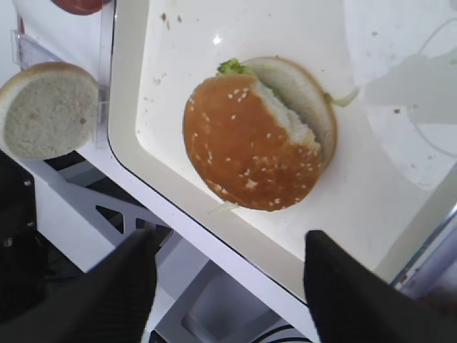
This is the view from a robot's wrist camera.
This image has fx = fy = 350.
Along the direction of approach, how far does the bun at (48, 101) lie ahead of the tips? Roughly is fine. About 0.19 metres along the axis.
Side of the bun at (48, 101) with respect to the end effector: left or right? Left.
